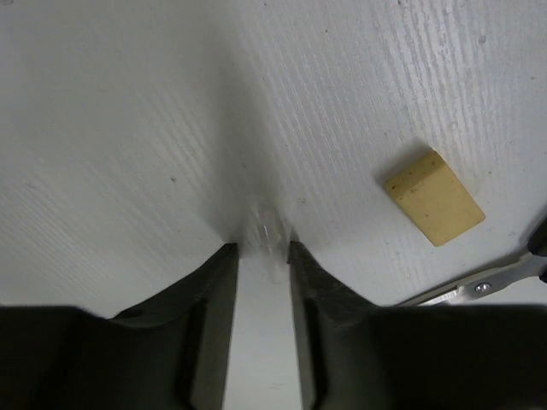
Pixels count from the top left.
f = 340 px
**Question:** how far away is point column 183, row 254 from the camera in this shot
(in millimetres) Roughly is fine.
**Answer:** about 150 mm

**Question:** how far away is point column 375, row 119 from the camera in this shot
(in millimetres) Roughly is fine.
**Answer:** about 114 mm

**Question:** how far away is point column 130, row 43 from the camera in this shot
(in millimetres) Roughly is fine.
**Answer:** about 101 mm

